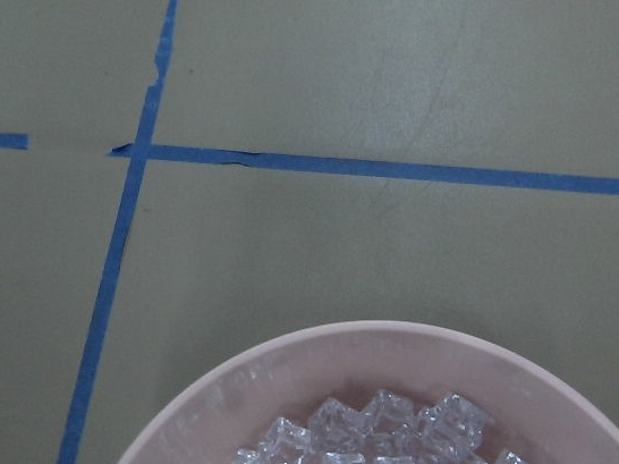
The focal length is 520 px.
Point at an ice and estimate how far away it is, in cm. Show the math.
Position in the image: (336, 425)
Opposite edges: (308, 425), (364, 425)
Size in pixels = 364 − 308 = 56 px
Physical size ≈ 2.5 cm
Distance = focal length × physical size ÷ size in pixels = 520 × 2.5 ÷ 56 = 23.2 cm
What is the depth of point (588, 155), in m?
0.301
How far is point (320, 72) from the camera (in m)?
0.324
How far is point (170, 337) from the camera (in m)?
0.284
